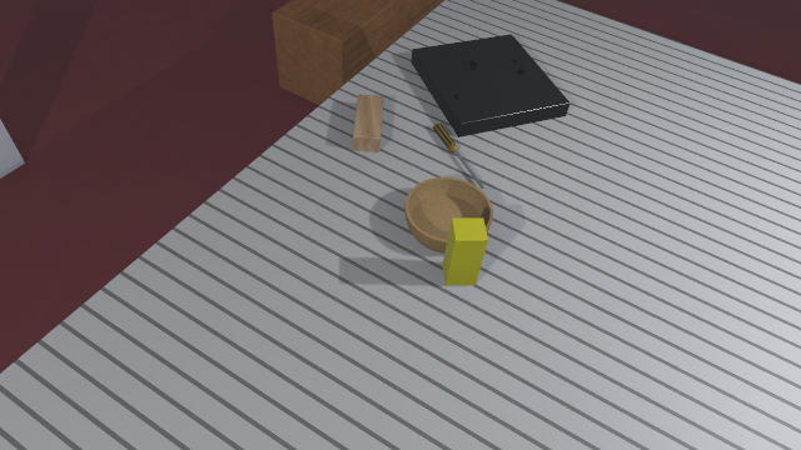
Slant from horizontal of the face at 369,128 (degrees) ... 0
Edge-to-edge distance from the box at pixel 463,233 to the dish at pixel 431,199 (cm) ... 0.9
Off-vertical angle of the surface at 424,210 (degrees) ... 90
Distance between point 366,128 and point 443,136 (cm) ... 11.7
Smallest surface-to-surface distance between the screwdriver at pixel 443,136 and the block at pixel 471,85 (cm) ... 1.6
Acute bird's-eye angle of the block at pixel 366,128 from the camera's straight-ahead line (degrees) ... 2
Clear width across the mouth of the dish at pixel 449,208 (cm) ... 10.6
